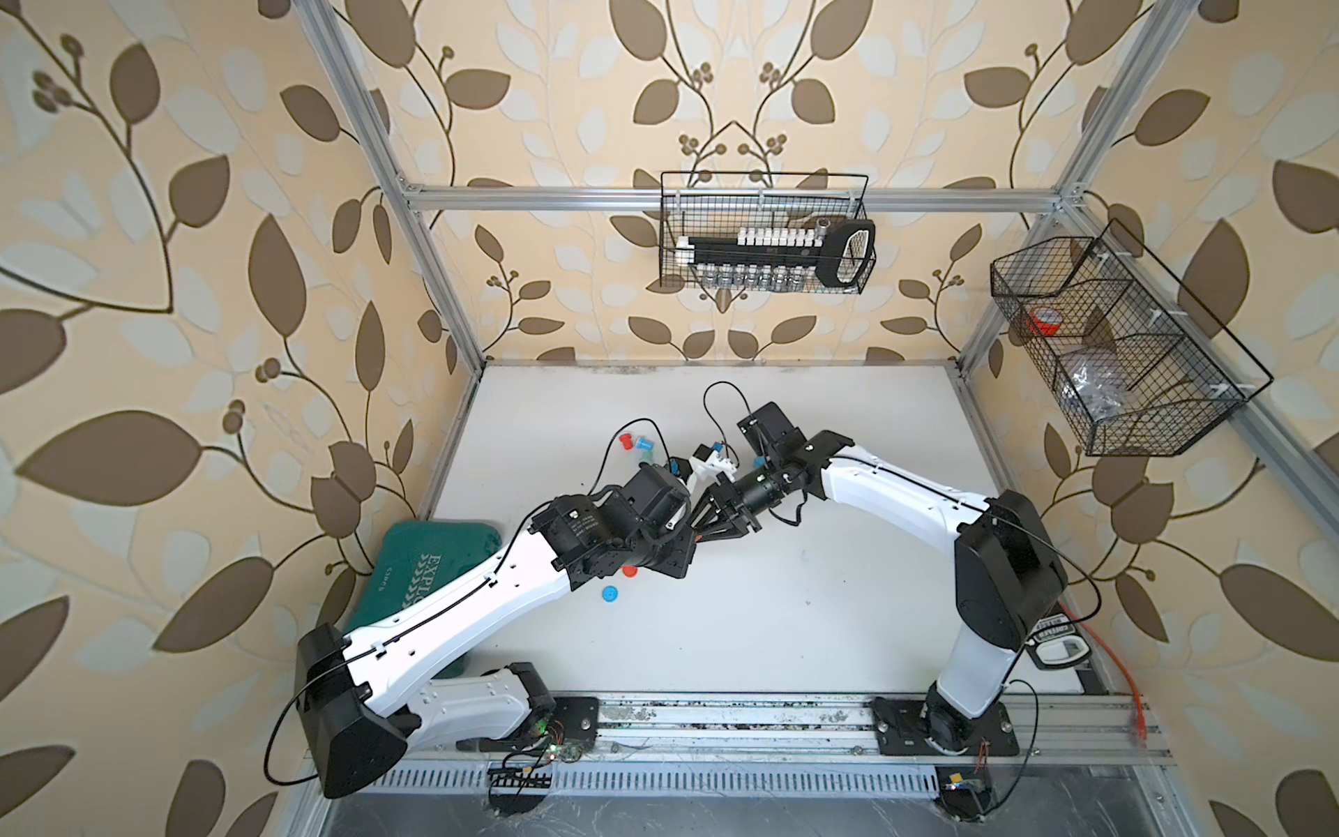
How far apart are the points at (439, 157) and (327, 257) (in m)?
0.263
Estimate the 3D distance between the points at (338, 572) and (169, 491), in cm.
30.9
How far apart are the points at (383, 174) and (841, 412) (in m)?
1.017
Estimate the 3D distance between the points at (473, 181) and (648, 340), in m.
0.479
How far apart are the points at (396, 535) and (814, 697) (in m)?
0.749
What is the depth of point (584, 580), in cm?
50.5
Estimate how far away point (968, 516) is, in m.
0.499
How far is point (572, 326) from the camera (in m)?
1.183
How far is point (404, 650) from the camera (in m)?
0.418
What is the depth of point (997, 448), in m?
1.128
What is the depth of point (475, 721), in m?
0.563
